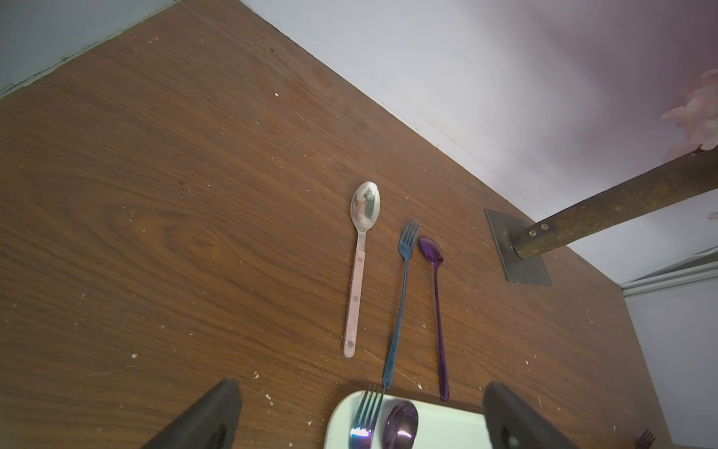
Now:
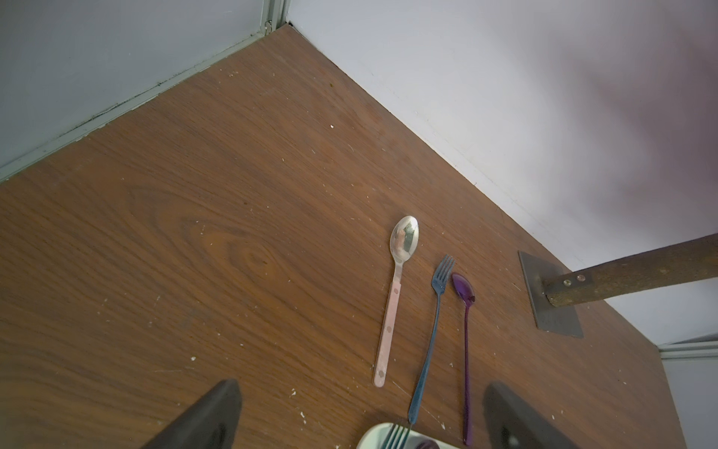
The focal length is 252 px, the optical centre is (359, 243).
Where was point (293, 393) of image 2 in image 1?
[255, 376]
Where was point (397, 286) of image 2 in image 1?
[361, 255]
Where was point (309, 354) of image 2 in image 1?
[271, 334]
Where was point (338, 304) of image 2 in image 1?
[300, 279]
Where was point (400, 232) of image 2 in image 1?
[360, 199]
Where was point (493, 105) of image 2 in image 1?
[447, 59]
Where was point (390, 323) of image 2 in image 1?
[356, 293]
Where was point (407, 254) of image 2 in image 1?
[370, 221]
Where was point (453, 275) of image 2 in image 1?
[420, 238]
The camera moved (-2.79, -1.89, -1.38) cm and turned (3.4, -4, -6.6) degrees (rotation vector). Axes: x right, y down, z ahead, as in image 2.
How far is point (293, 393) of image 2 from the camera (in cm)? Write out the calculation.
Same point in image 1: (255, 376)
Lens distortion: small, but non-square pixels can throw off triangulation
Depth: about 24.1 cm
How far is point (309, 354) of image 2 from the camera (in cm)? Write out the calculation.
Same point in image 1: (271, 334)
Lens distortion: small, but non-square pixels can throw off triangulation
Depth: about 26.1 cm
